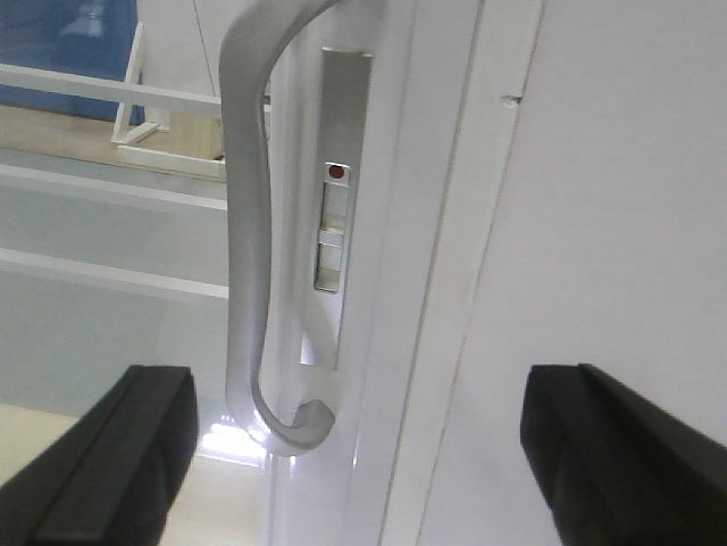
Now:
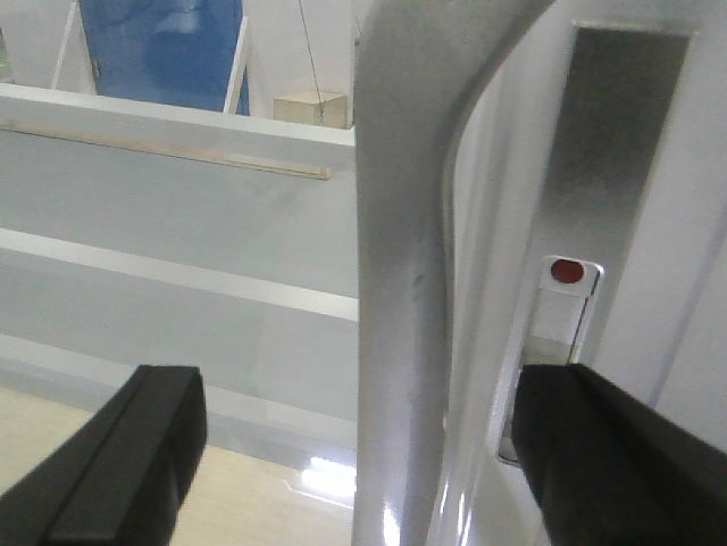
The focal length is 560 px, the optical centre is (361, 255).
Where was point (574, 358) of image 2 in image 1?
[346, 224]
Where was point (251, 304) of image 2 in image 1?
[168, 204]
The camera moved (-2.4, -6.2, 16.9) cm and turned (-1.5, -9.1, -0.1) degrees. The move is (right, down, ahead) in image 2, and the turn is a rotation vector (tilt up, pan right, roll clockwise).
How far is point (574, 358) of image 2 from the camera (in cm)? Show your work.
In image 1: (346, 224)
Lens distortion: small
Corrected for the turn = (346, 224) rotated by (1.5, 9.1, 0.1) degrees = (436, 209)
Parallax in y = 209 - 358 = -149 px
Pixels from centre = 209 - 255 = -46 px
Depth = (focal length * move down - pixels from centre * move ahead) / parallax = (560 * (-6.2) - (-46) * 16.9) / (-149) = (-3472 - (-777.4)) / (-149) = -2694.6 / (-149) = 18.1 cm
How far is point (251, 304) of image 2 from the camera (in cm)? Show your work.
In image 1: (168, 204)
Lens distortion: small
Corrected for the turn = (168, 204) rotated by (1.5, 9.1, 0.1) degrees = (263, 191)
Parallax in y = 191 - 304 = -113 px
Pixels from centre = 191 - 255 = -64 px
Depth = (focal length * move down - pixels from centre * move ahead) / parallax = (560 * (-6.2) - (-64) * 16.9) / (-113) = (-3472 - (-1081.6)) / (-113) = -2390.4 / (-113) = 21.2 cm
